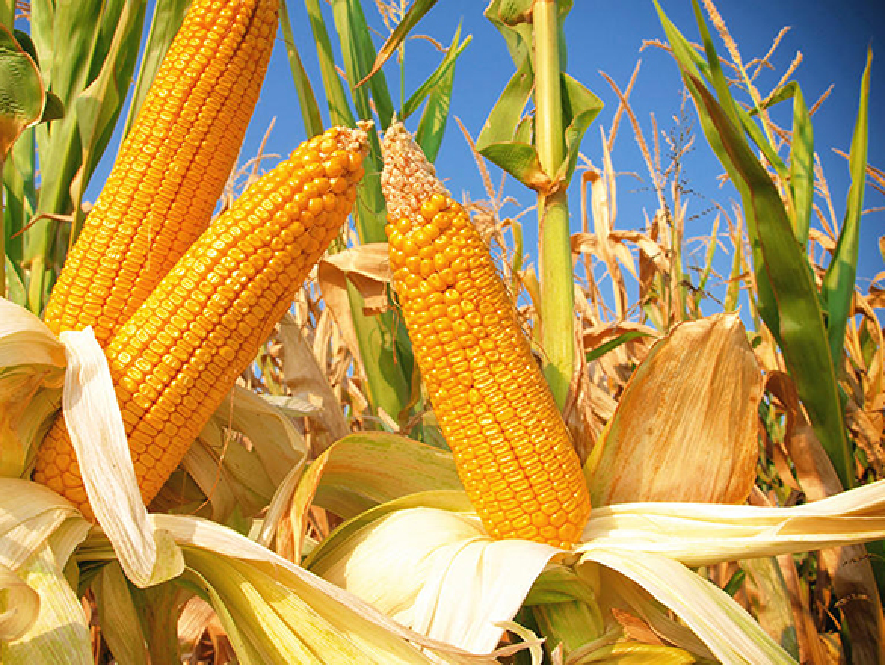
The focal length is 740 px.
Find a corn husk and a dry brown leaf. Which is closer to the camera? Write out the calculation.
Corn husk: pixel (112, 464), depth ≈ 29.3 cm
Dry brown leaf: pixel (684, 422), depth ≈ 36.3 cm
Compare the depths: 29.3 < 36.3
Closer: corn husk
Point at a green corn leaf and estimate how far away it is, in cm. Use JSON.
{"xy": [849, 230], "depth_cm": 48.9}
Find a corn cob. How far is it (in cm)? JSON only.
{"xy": [477, 360], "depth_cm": 34.3}
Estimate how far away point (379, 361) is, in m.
0.550
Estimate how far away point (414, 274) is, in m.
0.347
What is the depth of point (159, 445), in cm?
33.4
